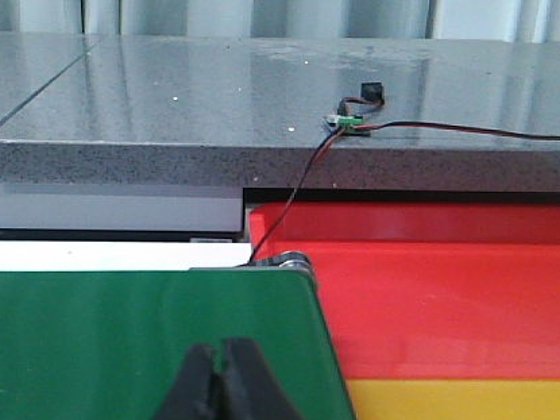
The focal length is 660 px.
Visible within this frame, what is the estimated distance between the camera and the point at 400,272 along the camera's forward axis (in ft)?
1.842

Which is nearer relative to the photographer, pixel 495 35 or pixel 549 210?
pixel 549 210

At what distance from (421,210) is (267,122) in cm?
16.1

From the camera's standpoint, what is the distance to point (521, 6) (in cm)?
117.3

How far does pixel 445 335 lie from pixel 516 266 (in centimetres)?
14.1

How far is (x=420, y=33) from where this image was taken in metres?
1.213

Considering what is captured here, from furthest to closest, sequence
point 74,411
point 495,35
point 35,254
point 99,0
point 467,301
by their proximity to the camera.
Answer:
point 495,35 > point 99,0 > point 35,254 > point 467,301 > point 74,411

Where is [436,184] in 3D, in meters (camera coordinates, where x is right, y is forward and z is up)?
(0.133, 0.584, 0.022)

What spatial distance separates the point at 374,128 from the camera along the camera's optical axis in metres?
0.595

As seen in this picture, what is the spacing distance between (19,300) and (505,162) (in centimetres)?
40.9

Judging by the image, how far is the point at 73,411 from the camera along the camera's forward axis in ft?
0.937

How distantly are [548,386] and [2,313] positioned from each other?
0.304 meters

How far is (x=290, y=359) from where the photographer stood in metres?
0.330

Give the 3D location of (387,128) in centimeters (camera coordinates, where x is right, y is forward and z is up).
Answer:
(9.8, 61.9, 7.4)

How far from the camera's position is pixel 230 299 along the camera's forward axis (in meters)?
0.377

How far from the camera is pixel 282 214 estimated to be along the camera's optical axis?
586mm

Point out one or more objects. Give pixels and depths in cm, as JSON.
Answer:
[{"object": "red plastic tray", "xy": [464, 288], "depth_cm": 54.3}]

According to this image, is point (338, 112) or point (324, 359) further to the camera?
point (338, 112)
